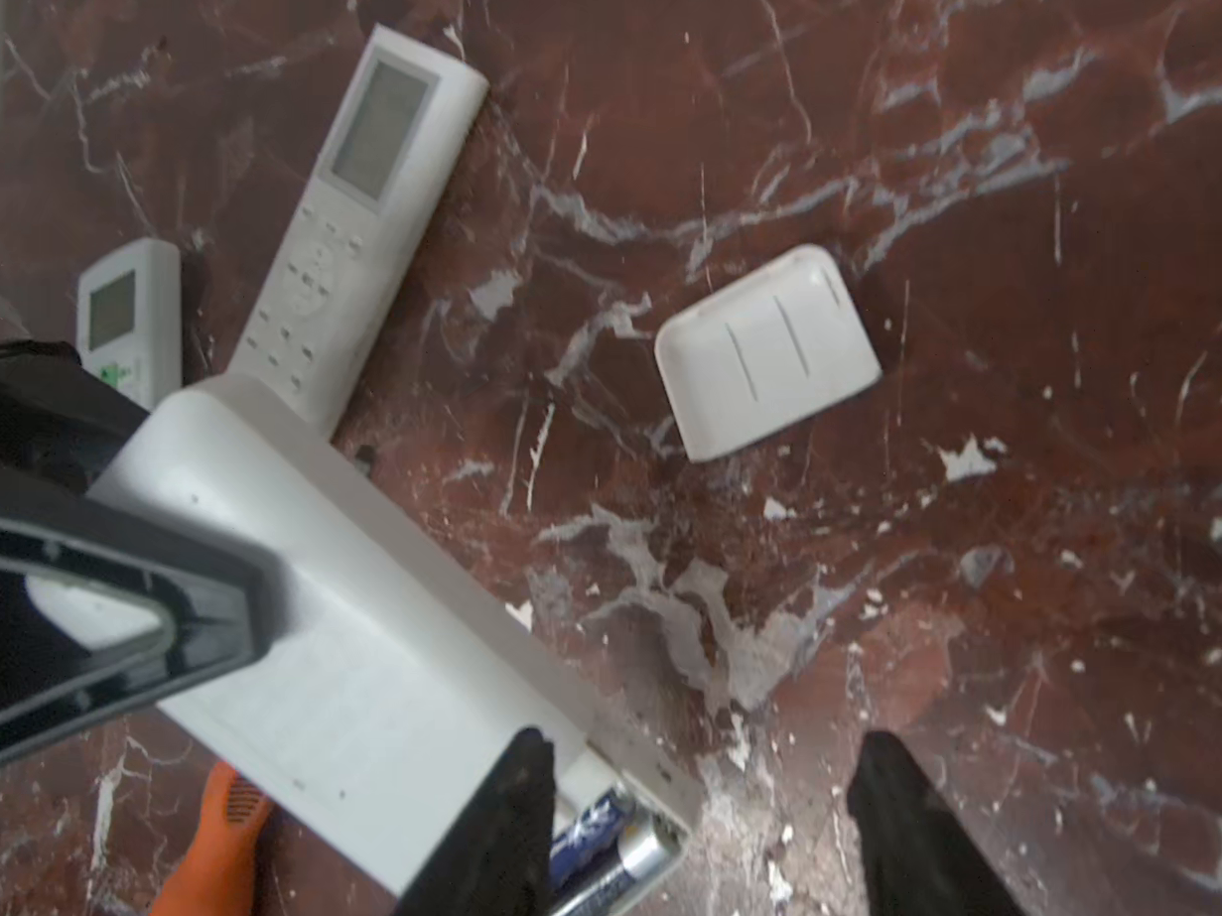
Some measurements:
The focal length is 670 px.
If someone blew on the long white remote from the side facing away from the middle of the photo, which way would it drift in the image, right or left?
Right.

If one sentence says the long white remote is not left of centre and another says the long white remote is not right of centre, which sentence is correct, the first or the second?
The second.

